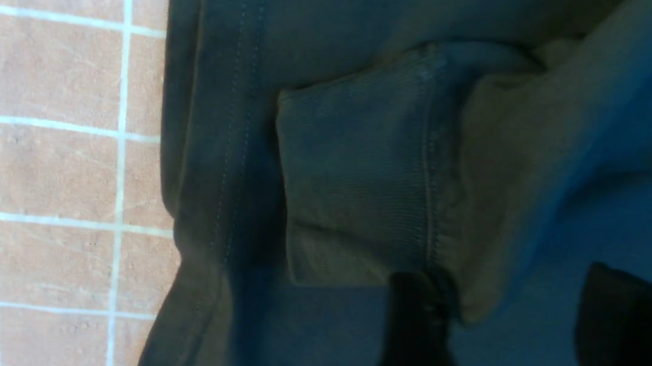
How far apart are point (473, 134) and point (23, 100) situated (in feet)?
0.529

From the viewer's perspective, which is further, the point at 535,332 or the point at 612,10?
the point at 535,332

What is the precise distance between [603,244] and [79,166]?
203 millimetres

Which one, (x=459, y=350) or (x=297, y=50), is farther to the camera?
(x=459, y=350)

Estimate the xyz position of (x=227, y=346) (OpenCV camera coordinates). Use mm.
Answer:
(-41, 68, 228)

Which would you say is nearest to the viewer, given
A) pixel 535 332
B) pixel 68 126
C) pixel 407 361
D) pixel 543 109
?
pixel 407 361

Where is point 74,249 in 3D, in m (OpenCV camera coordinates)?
(-0.102, 0.027, 0.220)

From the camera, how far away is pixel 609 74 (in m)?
0.172

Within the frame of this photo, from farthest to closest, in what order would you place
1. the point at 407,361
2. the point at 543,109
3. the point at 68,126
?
the point at 68,126 > the point at 543,109 > the point at 407,361

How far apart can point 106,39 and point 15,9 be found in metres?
0.031

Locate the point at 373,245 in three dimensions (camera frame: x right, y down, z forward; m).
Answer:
(0.017, 0.023, 0.202)

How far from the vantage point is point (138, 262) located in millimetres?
224

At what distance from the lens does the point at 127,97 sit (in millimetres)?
199

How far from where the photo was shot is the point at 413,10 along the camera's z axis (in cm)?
18.8

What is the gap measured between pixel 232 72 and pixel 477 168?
9.1 centimetres

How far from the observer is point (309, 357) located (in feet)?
0.776

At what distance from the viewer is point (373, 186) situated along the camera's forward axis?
19.6 cm

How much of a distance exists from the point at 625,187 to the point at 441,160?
0.236 ft

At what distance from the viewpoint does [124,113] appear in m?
0.201

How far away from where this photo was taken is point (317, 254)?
0.207 metres

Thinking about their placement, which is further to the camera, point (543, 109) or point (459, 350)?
point (459, 350)

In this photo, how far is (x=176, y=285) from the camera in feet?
0.747

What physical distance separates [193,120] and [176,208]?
3.6 cm
